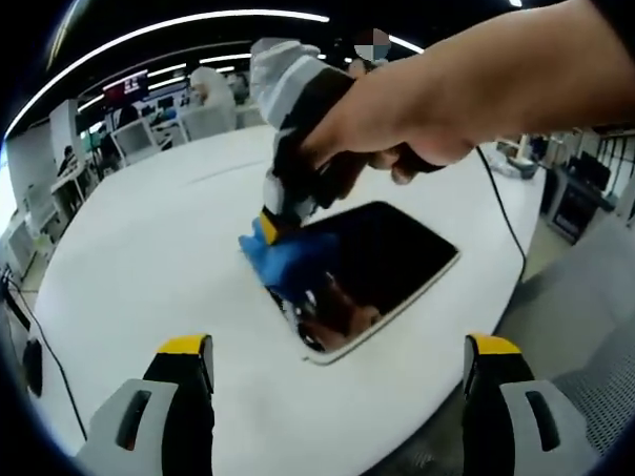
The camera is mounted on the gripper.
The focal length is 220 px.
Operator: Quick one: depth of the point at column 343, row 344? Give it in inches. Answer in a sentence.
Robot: Along the camera's viewing axis, the point at column 343, row 344 is 6.5 in out.
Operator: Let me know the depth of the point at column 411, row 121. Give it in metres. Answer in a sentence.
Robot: The depth of the point at column 411, row 121 is 0.085 m.
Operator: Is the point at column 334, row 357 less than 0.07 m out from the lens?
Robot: no
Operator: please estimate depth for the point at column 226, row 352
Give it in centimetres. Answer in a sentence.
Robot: The camera is separated from the point at column 226, row 352 by 16.1 cm.
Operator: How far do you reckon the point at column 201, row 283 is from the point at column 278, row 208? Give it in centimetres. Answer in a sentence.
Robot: The distance from the point at column 201, row 283 to the point at column 278, row 208 is 13.1 cm.
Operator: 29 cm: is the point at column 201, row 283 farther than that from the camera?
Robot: no
